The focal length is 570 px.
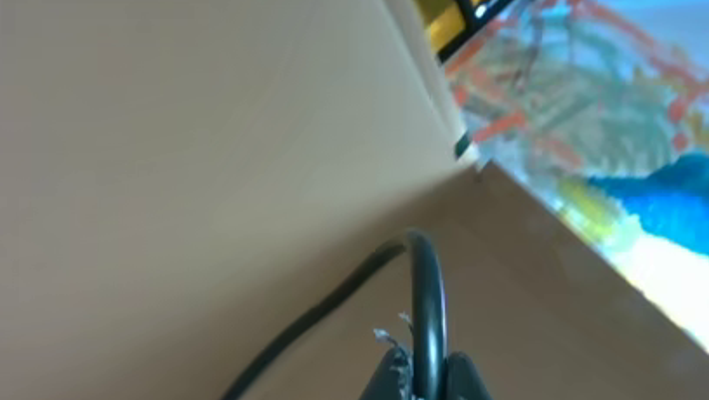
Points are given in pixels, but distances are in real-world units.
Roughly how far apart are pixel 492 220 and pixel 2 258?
2.462 feet

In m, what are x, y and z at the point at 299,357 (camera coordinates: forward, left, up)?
(1.117, 0.100, -0.300)

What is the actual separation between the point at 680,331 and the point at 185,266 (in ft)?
2.518

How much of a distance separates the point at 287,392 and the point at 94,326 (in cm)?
44.5

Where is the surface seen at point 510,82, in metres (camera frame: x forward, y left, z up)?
(2.763, -0.789, 0.595)

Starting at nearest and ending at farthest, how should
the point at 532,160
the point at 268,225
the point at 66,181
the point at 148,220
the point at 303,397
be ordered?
the point at 66,181, the point at 148,220, the point at 268,225, the point at 303,397, the point at 532,160

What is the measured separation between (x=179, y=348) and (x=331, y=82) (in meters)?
0.485

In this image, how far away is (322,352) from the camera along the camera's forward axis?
1.100 metres

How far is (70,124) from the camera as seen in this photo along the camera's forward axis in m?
0.548

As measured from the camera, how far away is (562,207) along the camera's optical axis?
2.438m

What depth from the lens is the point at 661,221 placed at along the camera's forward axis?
7.341 feet

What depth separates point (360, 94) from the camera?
0.753 meters

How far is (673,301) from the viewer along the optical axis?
2.119 metres

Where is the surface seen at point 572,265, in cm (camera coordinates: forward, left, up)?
(96.6, -38.8, -11.6)

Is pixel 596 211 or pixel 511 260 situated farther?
pixel 596 211

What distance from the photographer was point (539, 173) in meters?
2.536

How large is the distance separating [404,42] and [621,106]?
2113mm

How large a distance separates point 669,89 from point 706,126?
24.1 centimetres

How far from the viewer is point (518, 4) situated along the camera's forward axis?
2.904m

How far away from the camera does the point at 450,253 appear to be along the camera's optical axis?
41.84 inches

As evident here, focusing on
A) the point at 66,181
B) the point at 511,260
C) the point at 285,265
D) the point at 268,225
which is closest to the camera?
the point at 66,181

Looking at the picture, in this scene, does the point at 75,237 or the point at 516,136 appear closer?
the point at 75,237

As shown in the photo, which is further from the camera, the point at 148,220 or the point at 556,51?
the point at 556,51
